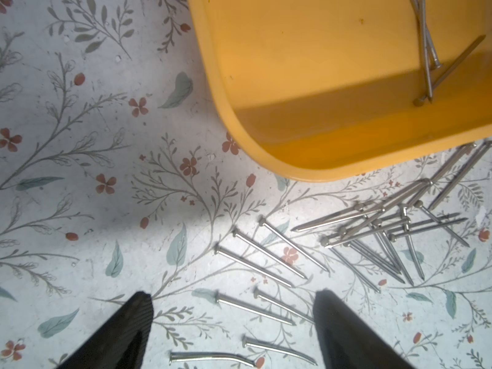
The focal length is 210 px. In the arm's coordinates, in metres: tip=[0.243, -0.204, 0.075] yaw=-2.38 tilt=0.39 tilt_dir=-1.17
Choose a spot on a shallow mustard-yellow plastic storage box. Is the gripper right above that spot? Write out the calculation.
Shallow mustard-yellow plastic storage box: at (314, 67)
Going straight down, the gripper lands at: (218, 246)
Offset right in the image ≈ 0.069 m
Offset up in the image ≈ 0.123 m
Image right, in the arm's axes = (cos(yaw), sin(yaw)) = (cos(-2.38), sin(-2.38)) = (-0.724, -0.690)
Image up, in the arm's axes = (-sin(yaw), cos(yaw)) = (0.690, -0.724)
Move = offset right × image right + offset up × image up = 0.069 × (-0.724, -0.690) + 0.123 × (0.690, -0.724) = (0.035, -0.137) m
Goal = tip + move = (0.243, -0.204) + (0.035, -0.137) = (0.278, -0.341) m
Length of the move = √(0.035² + (-0.137)²) = 0.141 m
Lined up (within 0.02 m)? 0.141 ≥ 0.02, so no
